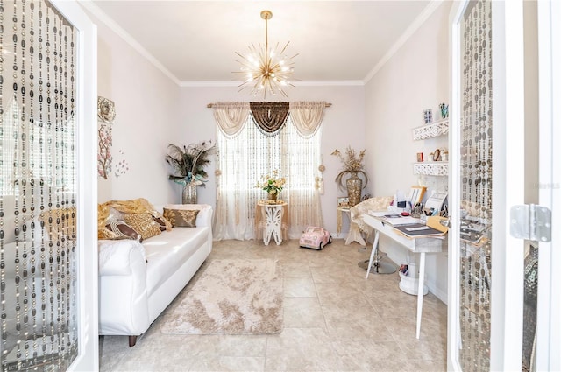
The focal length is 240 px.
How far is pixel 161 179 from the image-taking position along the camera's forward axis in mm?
3906

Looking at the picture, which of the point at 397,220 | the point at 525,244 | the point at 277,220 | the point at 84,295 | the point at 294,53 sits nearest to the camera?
the point at 525,244

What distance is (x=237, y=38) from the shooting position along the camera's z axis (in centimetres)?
298

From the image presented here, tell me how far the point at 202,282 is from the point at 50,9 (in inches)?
96.2

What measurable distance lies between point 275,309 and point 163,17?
3160 millimetres

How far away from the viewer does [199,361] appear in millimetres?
1590

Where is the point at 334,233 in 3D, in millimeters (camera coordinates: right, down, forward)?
(1005, 882, 4543)

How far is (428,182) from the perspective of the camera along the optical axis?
8.30 ft

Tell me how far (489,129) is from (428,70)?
80.4 inches

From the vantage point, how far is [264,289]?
252cm

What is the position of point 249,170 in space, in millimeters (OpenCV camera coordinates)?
(-570, -289, 4465)

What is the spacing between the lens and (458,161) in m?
1.13

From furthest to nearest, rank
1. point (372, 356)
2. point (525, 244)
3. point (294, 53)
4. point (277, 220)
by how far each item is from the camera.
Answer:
1. point (277, 220)
2. point (294, 53)
3. point (372, 356)
4. point (525, 244)

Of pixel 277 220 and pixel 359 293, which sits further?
pixel 277 220

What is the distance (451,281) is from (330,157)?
11.4 feet

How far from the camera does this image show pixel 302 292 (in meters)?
2.49

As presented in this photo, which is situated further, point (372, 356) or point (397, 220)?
point (397, 220)

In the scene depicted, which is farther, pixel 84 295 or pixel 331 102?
pixel 331 102

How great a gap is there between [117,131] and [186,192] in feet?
4.92

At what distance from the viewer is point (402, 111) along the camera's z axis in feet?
10.0

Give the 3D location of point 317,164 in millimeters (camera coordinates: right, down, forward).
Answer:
(686, -387, 4488)

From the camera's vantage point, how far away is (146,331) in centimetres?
190

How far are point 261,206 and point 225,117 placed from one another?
5.74 ft
